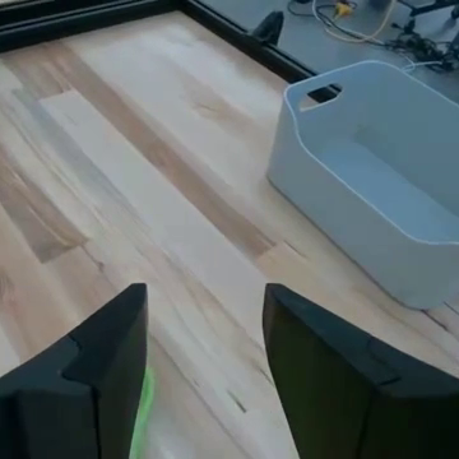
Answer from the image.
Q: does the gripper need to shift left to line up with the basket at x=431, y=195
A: No.
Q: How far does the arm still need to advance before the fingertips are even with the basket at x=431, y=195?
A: About 275mm.
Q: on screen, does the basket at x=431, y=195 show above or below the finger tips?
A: Above.
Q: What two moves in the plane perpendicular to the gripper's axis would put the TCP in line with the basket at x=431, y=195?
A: Right by 231mm and down by 46mm.
